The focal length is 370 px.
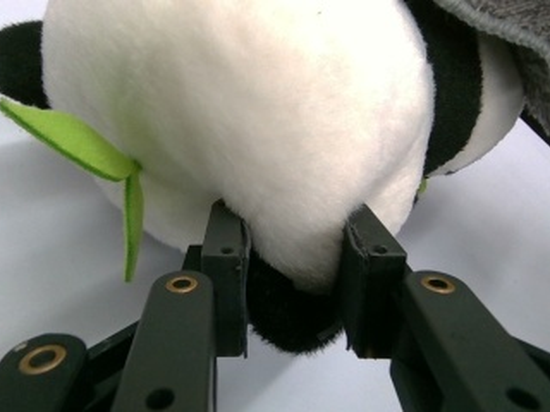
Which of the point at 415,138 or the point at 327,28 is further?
the point at 415,138

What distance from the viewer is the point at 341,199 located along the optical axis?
85 mm

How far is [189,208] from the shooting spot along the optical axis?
104 millimetres

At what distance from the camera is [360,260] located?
0.248ft

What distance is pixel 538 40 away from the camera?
0.443 feet

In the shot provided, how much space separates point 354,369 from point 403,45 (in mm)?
136

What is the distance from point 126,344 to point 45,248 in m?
0.09

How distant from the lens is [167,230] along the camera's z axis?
118 mm

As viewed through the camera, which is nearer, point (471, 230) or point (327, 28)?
point (327, 28)

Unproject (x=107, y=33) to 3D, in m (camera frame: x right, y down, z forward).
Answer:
(-0.036, -0.037, 0.078)

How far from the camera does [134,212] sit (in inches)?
4.03

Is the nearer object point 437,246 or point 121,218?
point 121,218

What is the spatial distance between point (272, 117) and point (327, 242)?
33mm

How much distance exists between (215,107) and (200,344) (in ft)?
0.19

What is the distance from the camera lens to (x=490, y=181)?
1.117ft

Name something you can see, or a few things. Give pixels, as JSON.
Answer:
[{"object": "green felt leaf", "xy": [74, 143]}]

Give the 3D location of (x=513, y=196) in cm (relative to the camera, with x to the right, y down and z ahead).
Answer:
(21.4, -0.8, 34.6)

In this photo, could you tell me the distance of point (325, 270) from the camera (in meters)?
0.09
